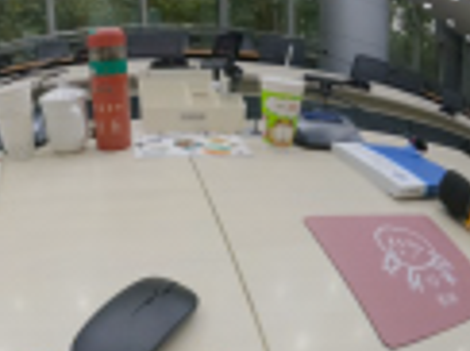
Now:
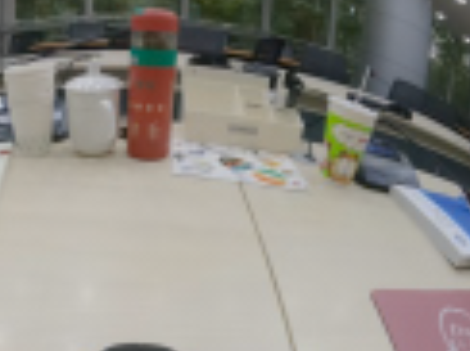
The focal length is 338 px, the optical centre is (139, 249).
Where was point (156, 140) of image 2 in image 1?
[118, 134]
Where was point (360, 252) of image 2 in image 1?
[295, 194]
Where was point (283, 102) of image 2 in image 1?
[226, 88]
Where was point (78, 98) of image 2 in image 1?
[53, 107]
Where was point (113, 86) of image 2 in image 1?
[79, 94]
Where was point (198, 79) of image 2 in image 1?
[151, 80]
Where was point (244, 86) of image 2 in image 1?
[191, 80]
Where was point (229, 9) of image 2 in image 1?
[188, 10]
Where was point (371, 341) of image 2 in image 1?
[303, 250]
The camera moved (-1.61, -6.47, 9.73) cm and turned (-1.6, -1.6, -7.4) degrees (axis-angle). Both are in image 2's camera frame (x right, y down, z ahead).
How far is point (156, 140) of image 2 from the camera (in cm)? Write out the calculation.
Same point in image 1: (118, 134)
Lens distortion: too large to triangulate
Estimated depth ≈ 47.3 cm
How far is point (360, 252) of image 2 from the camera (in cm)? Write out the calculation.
Same point in image 1: (295, 194)
Lens distortion: too large to triangulate
Estimated depth ≈ 33.5 cm
